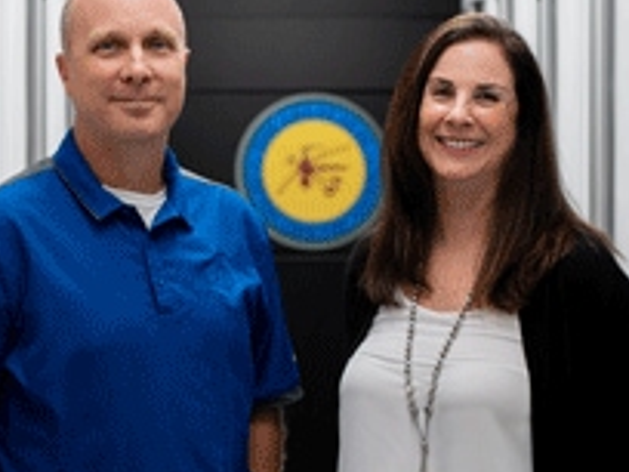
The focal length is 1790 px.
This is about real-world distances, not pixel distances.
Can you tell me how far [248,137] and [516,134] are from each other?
5.35 m

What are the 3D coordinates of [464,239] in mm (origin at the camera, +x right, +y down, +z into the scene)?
(207, 5, 2485)

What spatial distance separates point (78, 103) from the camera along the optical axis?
2651mm

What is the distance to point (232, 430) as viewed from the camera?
2.60 metres

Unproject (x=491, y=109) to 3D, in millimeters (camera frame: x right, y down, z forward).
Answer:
(242, -172, 2463)

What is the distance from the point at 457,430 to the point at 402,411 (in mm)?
85

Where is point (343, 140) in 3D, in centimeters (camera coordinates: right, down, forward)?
(13, -41, 779)

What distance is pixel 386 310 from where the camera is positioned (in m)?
2.49

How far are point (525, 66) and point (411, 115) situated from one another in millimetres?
180

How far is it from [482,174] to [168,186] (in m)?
0.52

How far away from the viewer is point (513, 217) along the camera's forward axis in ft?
7.97

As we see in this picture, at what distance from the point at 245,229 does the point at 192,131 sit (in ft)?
16.5

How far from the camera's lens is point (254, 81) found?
7796mm

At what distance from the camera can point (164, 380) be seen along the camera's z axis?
251 centimetres

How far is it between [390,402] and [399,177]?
1.16 feet

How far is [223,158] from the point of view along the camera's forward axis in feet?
25.6

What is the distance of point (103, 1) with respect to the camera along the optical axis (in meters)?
2.63

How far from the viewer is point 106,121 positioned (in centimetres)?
260
